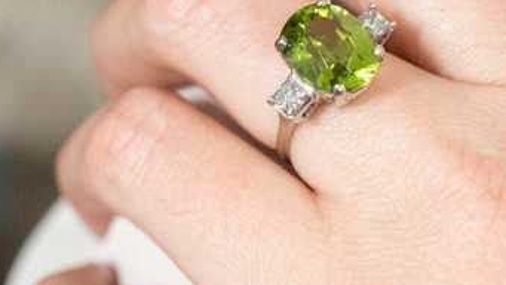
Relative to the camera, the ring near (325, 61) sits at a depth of 25 cm.
